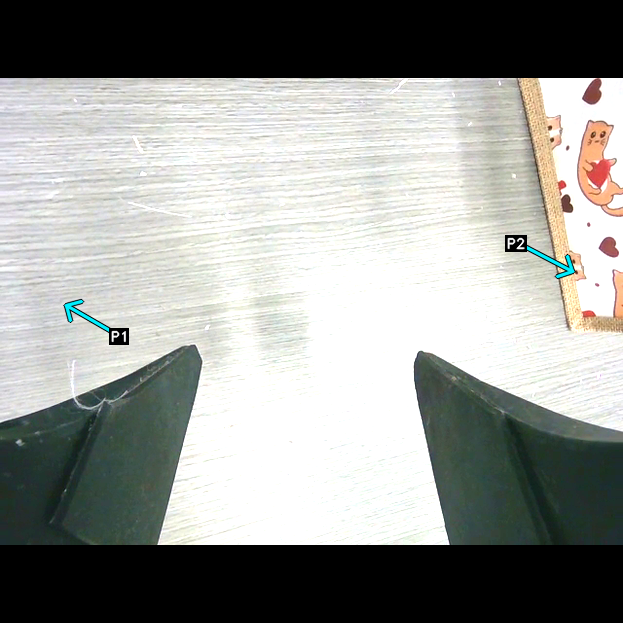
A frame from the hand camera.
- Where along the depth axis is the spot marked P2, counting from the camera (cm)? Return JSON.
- {"value_cm": 29.6}
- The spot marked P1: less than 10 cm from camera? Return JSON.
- {"value": false}
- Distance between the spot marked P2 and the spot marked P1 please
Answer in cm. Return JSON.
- {"value_cm": 35.9}
